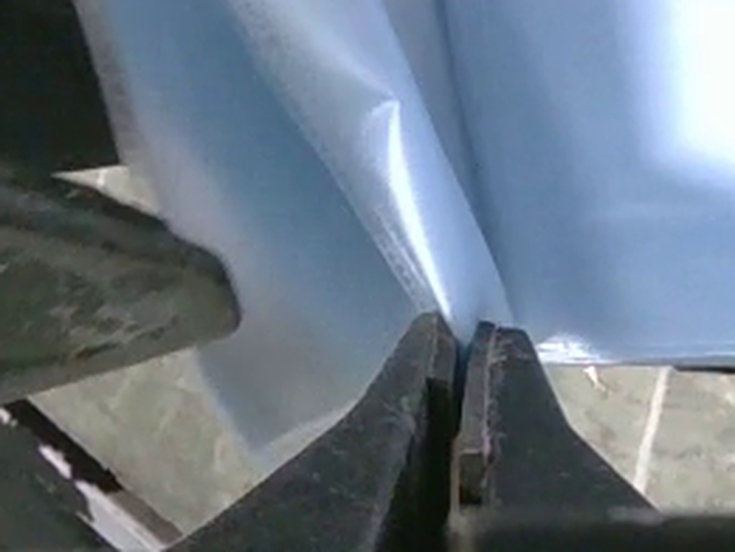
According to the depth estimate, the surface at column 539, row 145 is 16.0 cm from the camera.
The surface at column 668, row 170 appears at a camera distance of 15.0 cm.
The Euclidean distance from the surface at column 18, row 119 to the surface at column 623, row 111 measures 7.4 cm.
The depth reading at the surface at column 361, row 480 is 9.5 cm.
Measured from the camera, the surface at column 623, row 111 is 15.2 cm away.
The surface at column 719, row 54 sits 14.1 cm from the camera.
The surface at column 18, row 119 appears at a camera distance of 15.4 cm.
